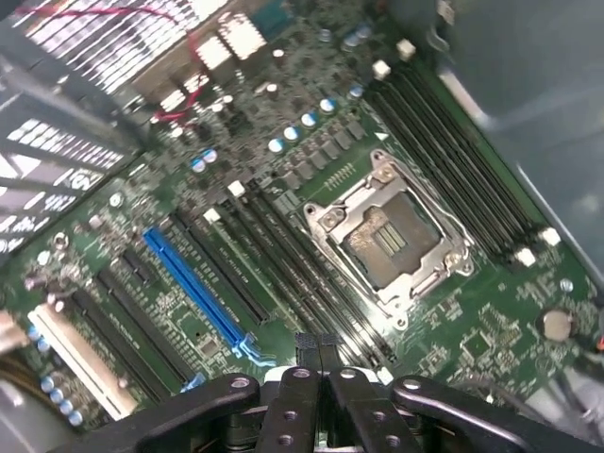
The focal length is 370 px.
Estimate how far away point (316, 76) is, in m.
0.24
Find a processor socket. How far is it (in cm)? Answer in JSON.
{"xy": [387, 233], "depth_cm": 24.1}
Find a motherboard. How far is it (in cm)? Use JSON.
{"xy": [327, 195], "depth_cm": 24.2}
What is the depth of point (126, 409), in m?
0.23
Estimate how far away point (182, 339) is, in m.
0.24
